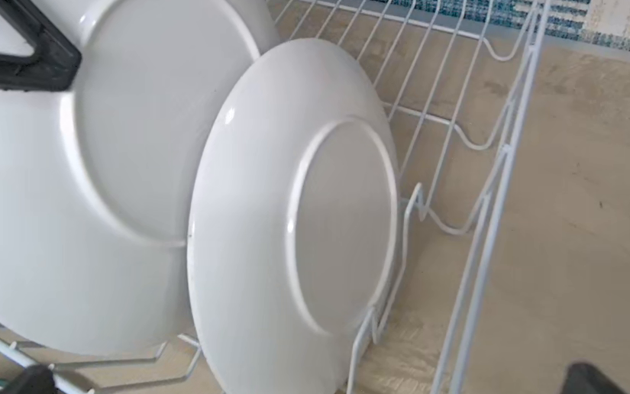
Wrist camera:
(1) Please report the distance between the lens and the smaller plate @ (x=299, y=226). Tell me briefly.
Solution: Approximately 25.5 cm.
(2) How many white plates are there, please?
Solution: Two
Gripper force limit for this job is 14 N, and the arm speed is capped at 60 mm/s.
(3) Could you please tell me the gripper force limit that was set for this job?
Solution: 14 N
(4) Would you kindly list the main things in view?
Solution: White plates, a white wire rack, a beige surface, blue and white patterned material, black parts at the edges
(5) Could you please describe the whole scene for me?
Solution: White dishes stand on edge in a white wire rack with their undersides showing. The rack sits on a beige, worn-looking surface, and a blue and white patterned material is visible at the top. Dark parts, probably belonging to the gripper, show at the edges of the view.
